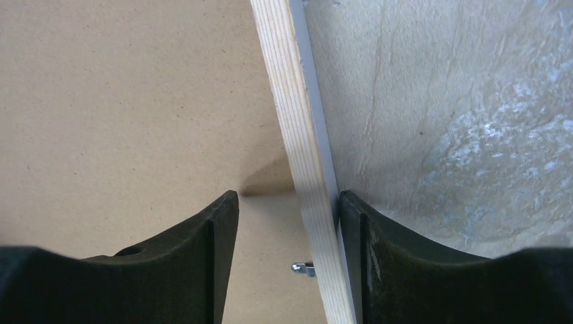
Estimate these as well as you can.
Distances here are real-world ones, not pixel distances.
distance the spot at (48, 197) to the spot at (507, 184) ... 0.296 m.
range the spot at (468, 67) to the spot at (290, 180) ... 0.093 m.
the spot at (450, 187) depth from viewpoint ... 0.136 m.
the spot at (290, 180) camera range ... 0.153 m.
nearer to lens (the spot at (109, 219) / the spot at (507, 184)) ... The spot at (507, 184).
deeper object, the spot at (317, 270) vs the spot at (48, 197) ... The spot at (48, 197).
